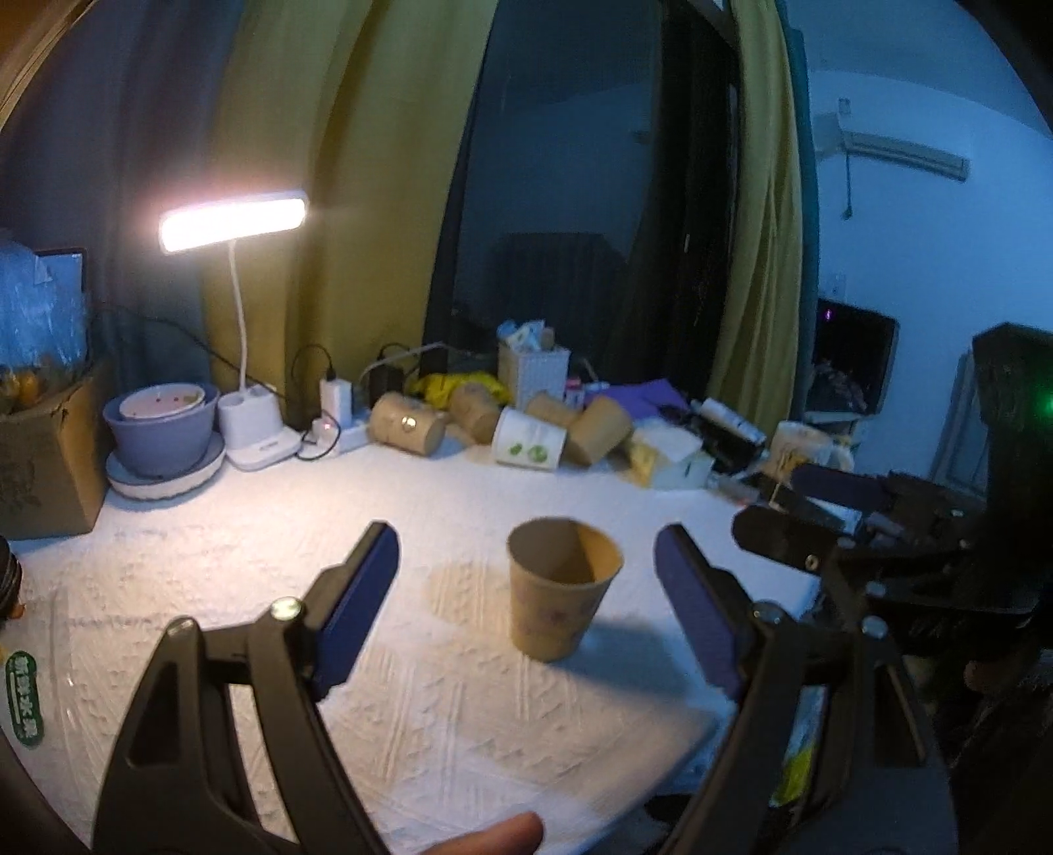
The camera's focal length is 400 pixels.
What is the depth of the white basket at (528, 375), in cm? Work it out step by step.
Real size ≈ 11.6 cm
Edge pixels: (498, 375), (566, 380)
Size in the image = √((566 − 498)² + (380 − 375)²) = 68 px
Depth = focal length × real size ÷ size in the image = 400 × 11.6 ÷ 68 = 68.2 cm
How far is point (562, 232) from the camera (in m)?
0.84
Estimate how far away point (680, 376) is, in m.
1.18
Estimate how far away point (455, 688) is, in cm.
21.1
